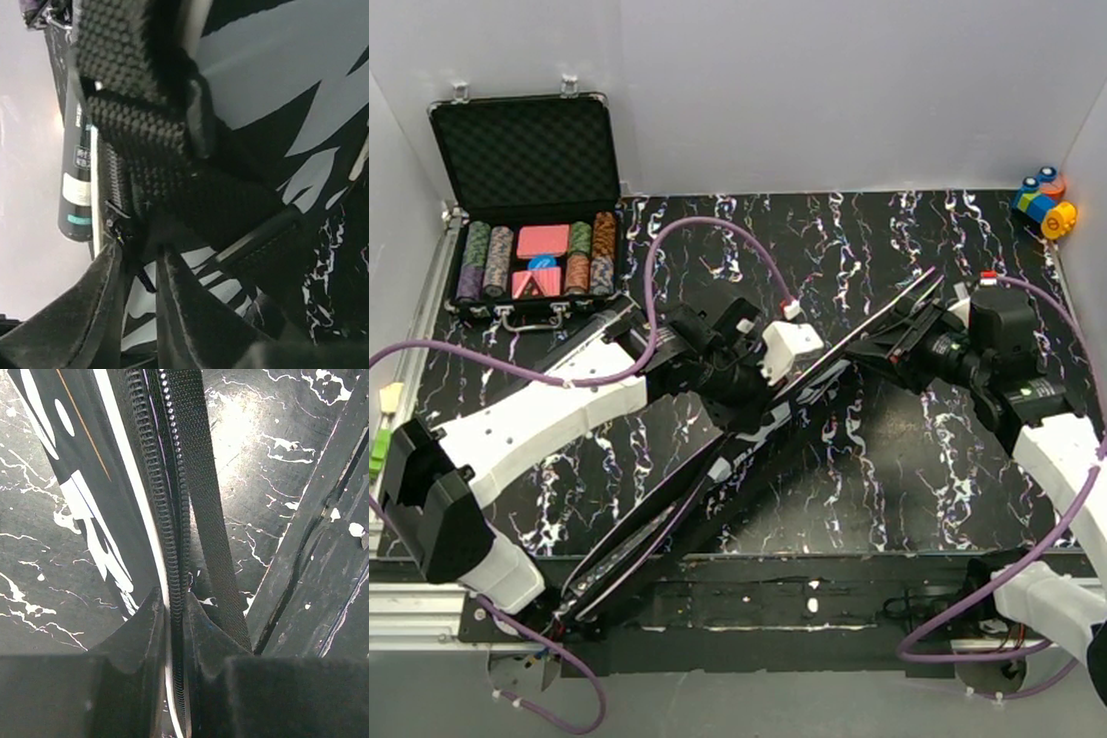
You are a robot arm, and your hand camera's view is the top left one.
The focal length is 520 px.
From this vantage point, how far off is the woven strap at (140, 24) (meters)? ~0.095 m.
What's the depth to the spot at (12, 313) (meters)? ~0.831 m.
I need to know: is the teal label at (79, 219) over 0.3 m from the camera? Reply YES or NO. YES.
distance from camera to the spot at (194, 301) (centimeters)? ~9.7 cm.
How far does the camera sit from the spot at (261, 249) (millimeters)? ~157 mm.
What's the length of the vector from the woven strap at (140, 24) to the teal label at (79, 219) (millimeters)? ~624 mm.
